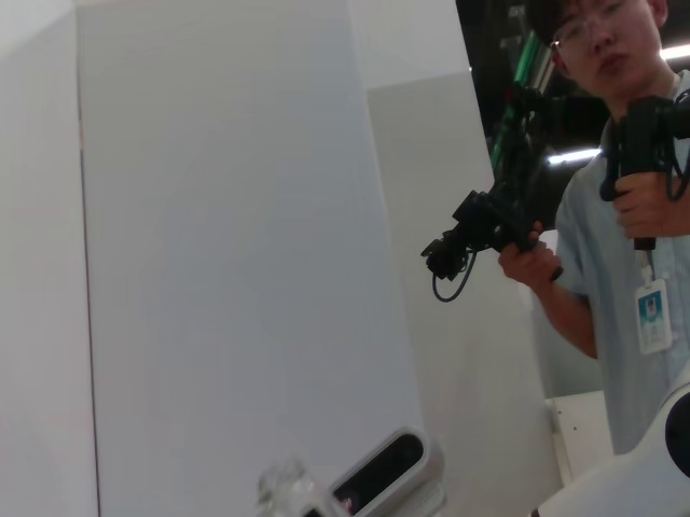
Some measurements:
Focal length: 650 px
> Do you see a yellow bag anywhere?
No
